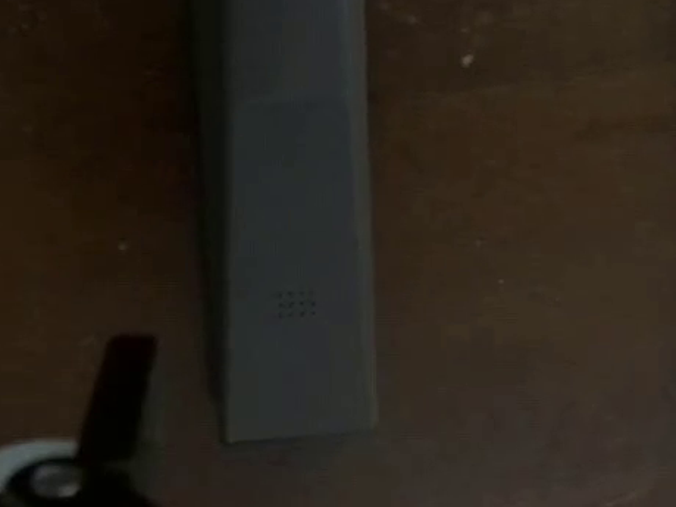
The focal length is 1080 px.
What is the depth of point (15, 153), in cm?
29.5
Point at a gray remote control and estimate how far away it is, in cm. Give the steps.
Pixel: (296, 138)
Opposite edges: (196, 104), (367, 98)
Apparent size = √((367 − 196)² + (104 − 98)²) = 171 px
Physical size ≈ 4.5 cm
Distance from the camera = focal length × physical size ÷ apparent size = 1080 × 4.5 ÷ 171 = 28.4 cm
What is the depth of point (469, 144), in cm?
31.0
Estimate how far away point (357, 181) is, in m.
0.290
